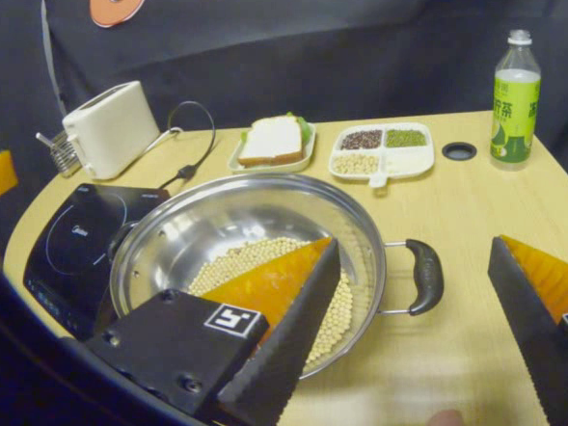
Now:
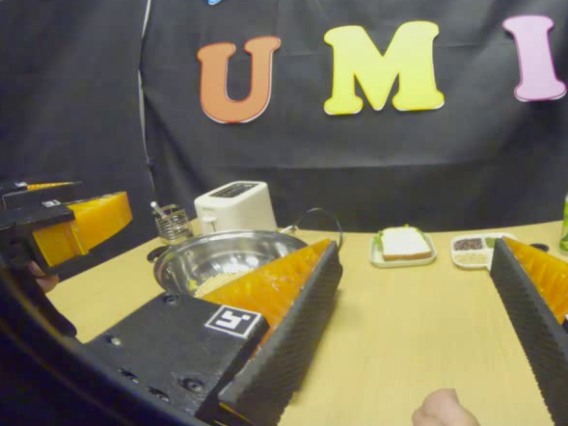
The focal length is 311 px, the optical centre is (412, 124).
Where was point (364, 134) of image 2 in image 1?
[247, 5]
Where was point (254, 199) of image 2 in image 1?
[118, 103]
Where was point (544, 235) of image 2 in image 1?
[472, 130]
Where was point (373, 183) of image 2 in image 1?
[260, 67]
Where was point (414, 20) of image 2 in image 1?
out of view
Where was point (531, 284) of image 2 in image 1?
on the gripper
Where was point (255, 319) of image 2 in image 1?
on the gripper
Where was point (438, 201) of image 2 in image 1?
[336, 77]
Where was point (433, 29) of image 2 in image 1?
out of view
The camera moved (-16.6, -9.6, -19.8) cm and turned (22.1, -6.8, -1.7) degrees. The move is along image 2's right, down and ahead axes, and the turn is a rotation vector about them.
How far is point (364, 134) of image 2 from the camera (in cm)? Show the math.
Same point in image 1: (247, 5)
Lens distortion: too large to triangulate
Depth by eye ≈ 93.3 cm
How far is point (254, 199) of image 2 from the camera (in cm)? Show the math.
Same point in image 1: (118, 103)
Lens distortion: too large to triangulate
Depth by eye ≈ 68.9 cm
